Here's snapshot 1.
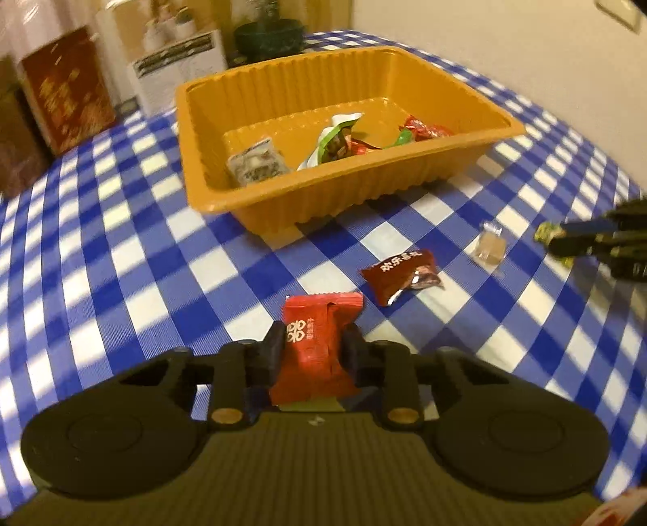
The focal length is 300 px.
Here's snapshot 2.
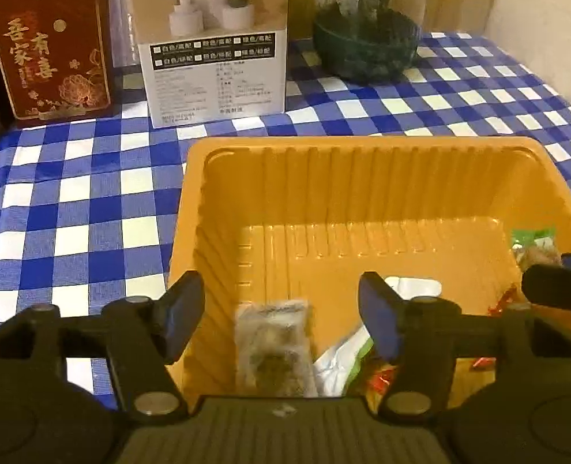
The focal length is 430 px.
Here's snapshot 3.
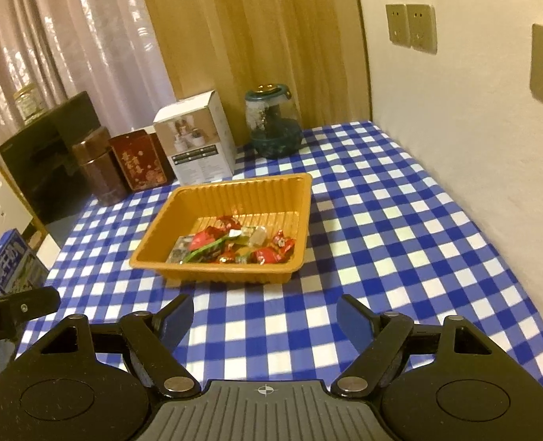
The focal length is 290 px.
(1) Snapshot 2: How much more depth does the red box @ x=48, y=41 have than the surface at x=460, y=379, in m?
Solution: How much farther the red box @ x=48, y=41 is than the surface at x=460, y=379 from the camera: 0.073 m.
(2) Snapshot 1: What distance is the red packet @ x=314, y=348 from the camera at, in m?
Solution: The distance between the camera and the red packet @ x=314, y=348 comes out to 0.138 m.
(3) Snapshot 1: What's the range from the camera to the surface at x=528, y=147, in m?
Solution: The distance from the camera to the surface at x=528, y=147 is 0.297 m.
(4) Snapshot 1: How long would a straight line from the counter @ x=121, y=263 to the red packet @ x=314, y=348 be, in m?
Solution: The Euclidean distance from the counter @ x=121, y=263 to the red packet @ x=314, y=348 measures 0.170 m.
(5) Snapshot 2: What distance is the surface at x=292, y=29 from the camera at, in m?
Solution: The camera sees the surface at x=292, y=29 at a depth of 0.499 m.
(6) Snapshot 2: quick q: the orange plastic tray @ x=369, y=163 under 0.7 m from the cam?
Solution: Yes.
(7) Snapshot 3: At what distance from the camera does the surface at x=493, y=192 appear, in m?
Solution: Judging by eye, the surface at x=493, y=192 is 0.358 m from the camera.
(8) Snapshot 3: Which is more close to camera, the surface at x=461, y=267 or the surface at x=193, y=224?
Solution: Comparing the surface at x=461, y=267 with the surface at x=193, y=224, the nearer to the camera is the surface at x=461, y=267.
